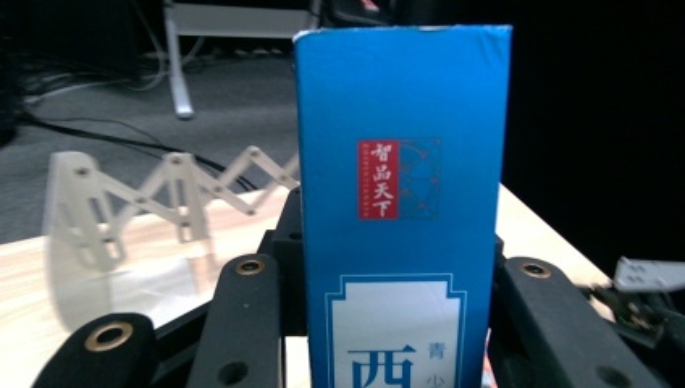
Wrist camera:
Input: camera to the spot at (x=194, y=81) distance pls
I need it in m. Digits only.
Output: 1.921
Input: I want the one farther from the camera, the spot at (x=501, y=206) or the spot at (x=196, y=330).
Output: spot at (x=501, y=206)
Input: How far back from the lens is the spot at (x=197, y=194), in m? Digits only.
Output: 0.368
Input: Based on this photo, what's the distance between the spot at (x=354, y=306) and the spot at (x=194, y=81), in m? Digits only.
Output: 2.121
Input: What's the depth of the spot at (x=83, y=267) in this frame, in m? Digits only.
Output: 0.302
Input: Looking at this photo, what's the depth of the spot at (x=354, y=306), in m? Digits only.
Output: 0.069
